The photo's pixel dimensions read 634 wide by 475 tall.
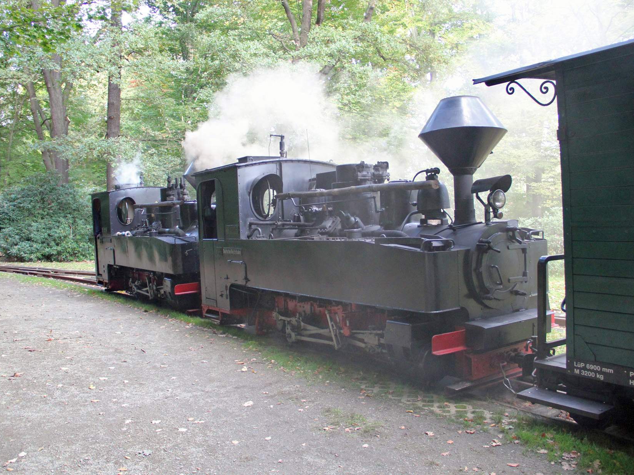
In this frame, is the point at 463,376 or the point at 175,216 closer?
the point at 463,376

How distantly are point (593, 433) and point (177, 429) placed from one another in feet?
11.1

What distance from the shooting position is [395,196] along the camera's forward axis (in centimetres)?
642

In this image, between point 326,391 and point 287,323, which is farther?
point 287,323

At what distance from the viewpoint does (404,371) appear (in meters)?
5.87

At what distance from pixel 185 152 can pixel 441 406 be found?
12.4m

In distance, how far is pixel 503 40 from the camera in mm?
13095

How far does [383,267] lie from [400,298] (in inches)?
14.6

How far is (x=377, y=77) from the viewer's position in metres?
16.7

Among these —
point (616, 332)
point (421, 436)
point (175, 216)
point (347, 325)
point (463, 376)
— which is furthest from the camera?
point (175, 216)

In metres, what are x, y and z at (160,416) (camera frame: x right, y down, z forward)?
(-1.47, 1.68, 4.99)

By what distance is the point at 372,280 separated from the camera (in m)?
5.42

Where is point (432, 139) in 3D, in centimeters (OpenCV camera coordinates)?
(118, -100, 538)

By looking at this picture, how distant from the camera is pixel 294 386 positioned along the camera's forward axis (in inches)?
225

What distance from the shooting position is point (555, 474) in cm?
353

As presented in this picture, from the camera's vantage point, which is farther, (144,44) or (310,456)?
(144,44)

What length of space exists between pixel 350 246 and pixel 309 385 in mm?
1570

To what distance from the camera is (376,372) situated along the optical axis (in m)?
5.99

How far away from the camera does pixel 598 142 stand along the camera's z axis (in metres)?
3.61

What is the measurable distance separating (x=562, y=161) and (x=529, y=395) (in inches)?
72.0

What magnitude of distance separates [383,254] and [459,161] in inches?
48.7

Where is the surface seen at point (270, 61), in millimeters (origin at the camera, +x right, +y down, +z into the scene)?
(-1288, -4866, 14605)

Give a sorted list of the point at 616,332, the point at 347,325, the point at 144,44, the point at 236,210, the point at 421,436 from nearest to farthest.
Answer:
the point at 616,332 < the point at 421,436 < the point at 347,325 < the point at 236,210 < the point at 144,44
